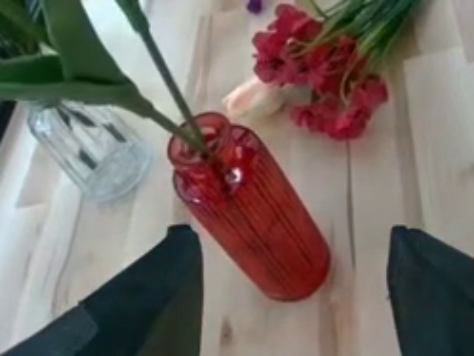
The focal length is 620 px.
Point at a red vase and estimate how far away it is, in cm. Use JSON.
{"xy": [250, 208], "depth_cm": 31.4}
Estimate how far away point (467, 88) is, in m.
0.419
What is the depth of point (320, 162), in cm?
43.4
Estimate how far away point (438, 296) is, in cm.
8.3
